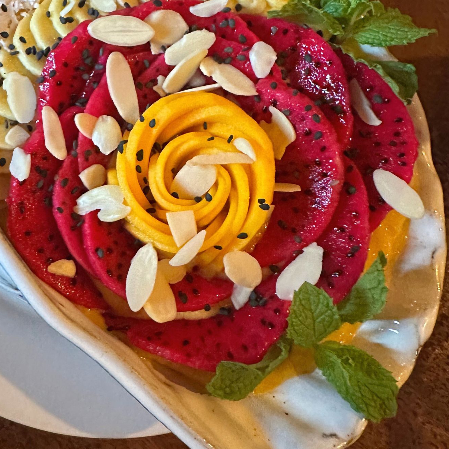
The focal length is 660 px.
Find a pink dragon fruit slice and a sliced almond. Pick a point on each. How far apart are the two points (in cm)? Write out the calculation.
Pink dragon fruit slice: pixel (42, 223), depth ≈ 20.3 cm
Sliced almond: pixel (141, 276), depth ≈ 19.7 cm
Offset across the image ≈ 3.4 cm
Depth offset = 20.3 − 19.7 = 0.6 cm
Total distance = √(offset across the image² + depth offset²) = √(3.4² + 0.6²) = 3.5 cm
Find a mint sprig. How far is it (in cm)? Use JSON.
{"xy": [327, 355], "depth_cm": 19.4}
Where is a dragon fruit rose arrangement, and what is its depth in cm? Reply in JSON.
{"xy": [227, 177], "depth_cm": 20.5}
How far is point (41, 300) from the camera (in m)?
0.19
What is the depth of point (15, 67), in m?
0.22
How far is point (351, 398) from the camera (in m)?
0.19
